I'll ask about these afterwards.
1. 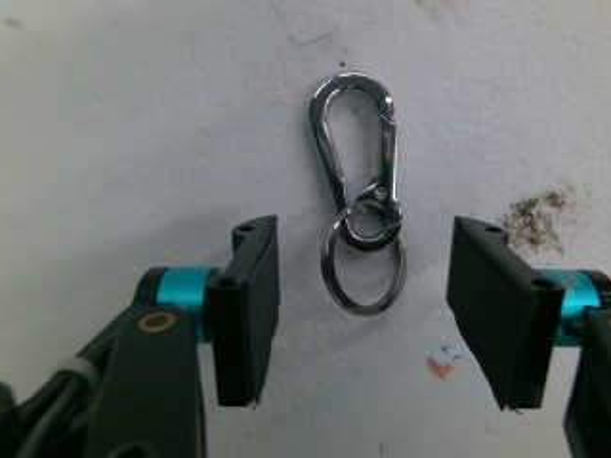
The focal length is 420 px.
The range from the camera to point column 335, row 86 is 11 cm.
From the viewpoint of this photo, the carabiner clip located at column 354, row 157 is 12 cm away.
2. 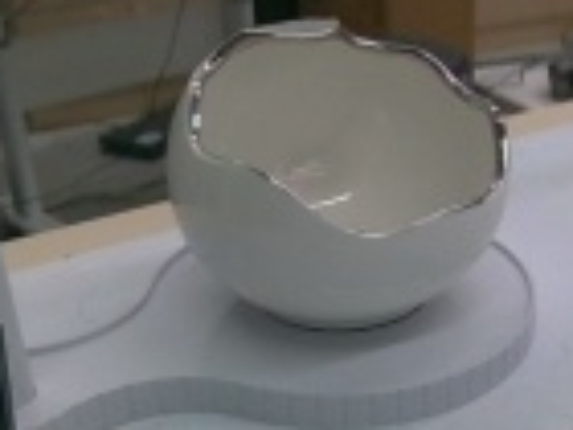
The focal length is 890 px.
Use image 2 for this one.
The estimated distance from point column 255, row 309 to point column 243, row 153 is 7 cm.
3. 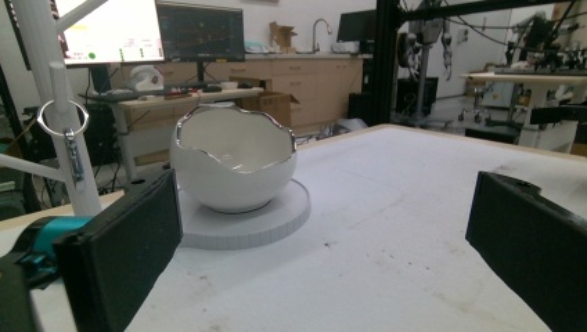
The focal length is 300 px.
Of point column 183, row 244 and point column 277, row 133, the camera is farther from point column 277, row 133.
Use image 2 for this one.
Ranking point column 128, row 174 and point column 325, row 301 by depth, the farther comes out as point column 128, row 174.
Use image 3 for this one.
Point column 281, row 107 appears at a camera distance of 224 cm.
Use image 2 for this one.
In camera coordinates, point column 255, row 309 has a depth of 38 cm.
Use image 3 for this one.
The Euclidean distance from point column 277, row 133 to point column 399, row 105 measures 398 cm.
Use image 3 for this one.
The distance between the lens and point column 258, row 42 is 316 cm.
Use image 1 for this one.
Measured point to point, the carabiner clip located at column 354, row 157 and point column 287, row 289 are 4 cm apart.
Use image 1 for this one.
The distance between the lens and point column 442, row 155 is 12 cm.
